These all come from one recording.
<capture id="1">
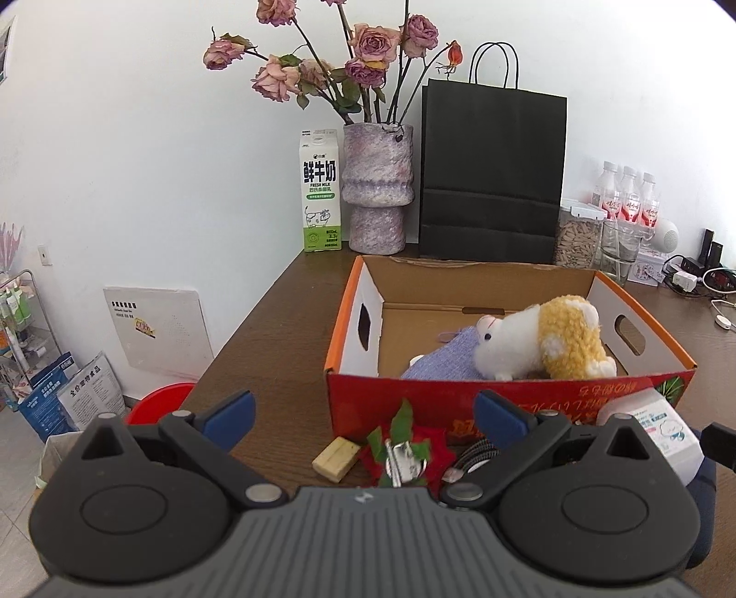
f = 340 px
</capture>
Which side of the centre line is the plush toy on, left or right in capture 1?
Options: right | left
right

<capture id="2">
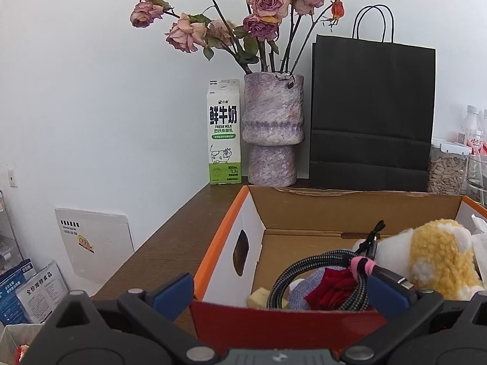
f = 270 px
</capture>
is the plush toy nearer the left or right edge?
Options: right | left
right

